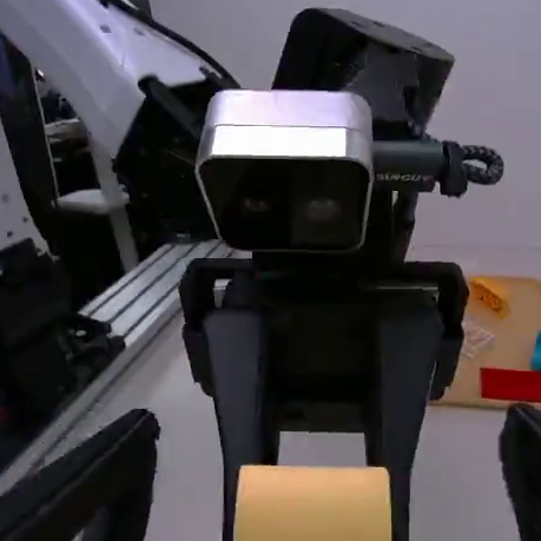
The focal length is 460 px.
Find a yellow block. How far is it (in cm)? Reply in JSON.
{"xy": [314, 507], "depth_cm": 9.2}
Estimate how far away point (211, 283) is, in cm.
16.4
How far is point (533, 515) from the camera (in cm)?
8.1
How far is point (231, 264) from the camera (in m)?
0.165
